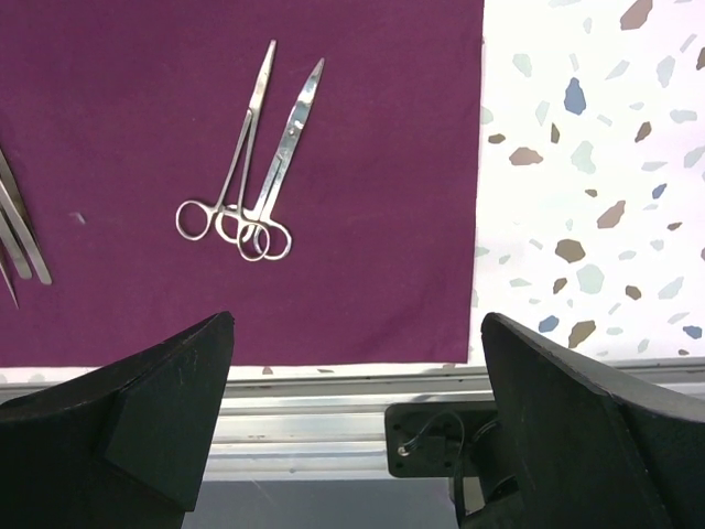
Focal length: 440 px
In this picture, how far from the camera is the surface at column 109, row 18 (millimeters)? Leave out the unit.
261
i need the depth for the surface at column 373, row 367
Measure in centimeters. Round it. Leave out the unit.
34
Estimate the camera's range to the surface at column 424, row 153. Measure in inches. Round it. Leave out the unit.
11
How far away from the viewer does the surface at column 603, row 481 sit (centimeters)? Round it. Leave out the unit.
8
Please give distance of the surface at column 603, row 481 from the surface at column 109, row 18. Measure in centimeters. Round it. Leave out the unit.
33
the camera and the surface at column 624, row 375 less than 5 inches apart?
yes
